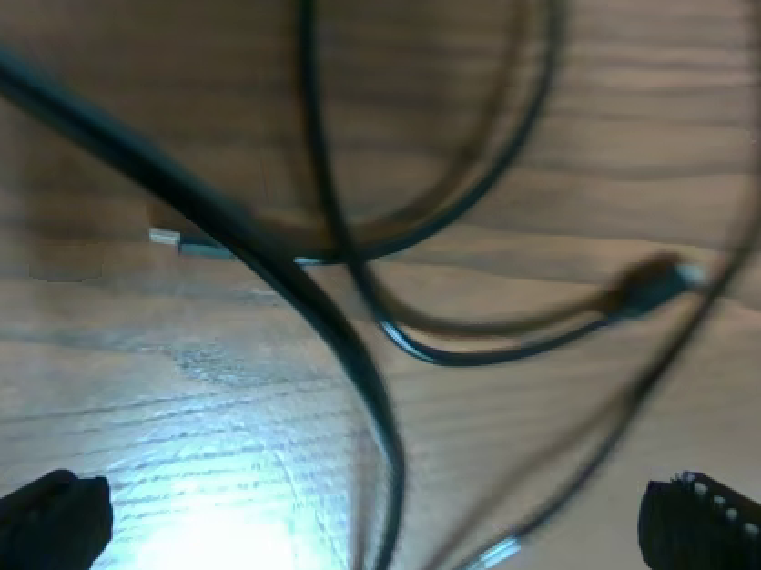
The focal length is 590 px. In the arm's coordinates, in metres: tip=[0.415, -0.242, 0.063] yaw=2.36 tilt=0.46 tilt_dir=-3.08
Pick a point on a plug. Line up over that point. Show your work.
Plug: at (659, 279)
Going straight down, the gripper lands at: (297, 397)
Gap right in the image ≈ 0.113 m
Gap up in the image ≈ 0.030 m
Image right, in the arm's axes = (cos(yaw), sin(yaw)) = (cos(2.36), sin(2.36)) = (-0.710, 0.704)
Image up, in the arm's axes = (-sin(yaw), cos(yaw)) = (-0.704, -0.710)
Move = gap right × image right + gap up × image up = 0.113 × (-0.710, 0.704) + 0.030 × (-0.704, -0.710) = (-0.101, 0.058) m
Target = tip + move = (0.415, -0.242) + (-0.101, 0.058) = (0.314, -0.184) m
Length of the move = √((-0.101)² + 0.058²) = 0.116 m
Lined up to begin with (within 0.02 m)? 0.116 ≥ 0.02, so no
